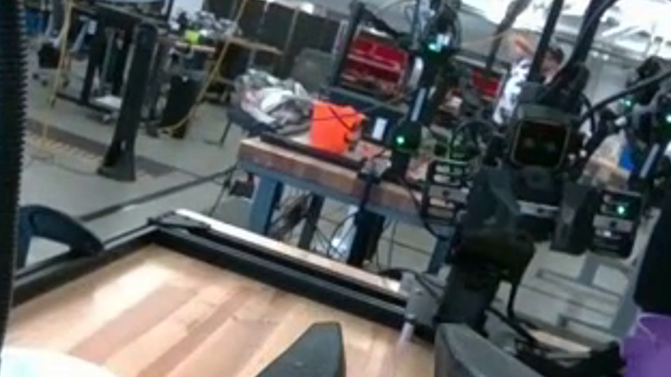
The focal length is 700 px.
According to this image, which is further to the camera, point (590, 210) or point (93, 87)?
point (93, 87)

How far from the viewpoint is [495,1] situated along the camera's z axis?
203.76 inches

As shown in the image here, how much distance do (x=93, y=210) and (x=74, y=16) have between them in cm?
189.6

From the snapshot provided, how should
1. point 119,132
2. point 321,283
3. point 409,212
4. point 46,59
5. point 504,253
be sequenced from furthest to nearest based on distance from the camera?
point 46,59
point 119,132
point 409,212
point 321,283
point 504,253

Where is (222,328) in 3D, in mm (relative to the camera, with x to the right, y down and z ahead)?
(-105, 130, 640)

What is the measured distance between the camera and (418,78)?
2169 mm

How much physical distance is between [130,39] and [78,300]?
15.715ft

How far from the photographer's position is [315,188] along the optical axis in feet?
6.237

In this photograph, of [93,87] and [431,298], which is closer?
[431,298]

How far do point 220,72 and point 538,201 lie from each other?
5.395 meters

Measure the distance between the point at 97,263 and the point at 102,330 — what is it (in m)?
0.142

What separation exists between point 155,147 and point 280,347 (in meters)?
5.271

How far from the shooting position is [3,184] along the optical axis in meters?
0.374

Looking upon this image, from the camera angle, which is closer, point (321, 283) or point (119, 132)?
point (321, 283)

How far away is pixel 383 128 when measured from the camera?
2574 mm

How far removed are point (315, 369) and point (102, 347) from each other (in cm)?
49.7

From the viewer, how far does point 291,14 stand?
5.261m

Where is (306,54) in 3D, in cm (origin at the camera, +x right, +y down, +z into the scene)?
(-20.8, -94.0, 503.8)

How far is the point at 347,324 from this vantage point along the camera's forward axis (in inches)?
29.23

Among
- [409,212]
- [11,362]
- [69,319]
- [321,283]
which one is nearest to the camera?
[11,362]

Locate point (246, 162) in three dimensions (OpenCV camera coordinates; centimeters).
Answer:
(-24.7, -6.9, 193.9)

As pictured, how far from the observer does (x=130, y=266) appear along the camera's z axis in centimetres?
71.8

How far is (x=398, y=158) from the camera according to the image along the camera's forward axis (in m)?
2.168
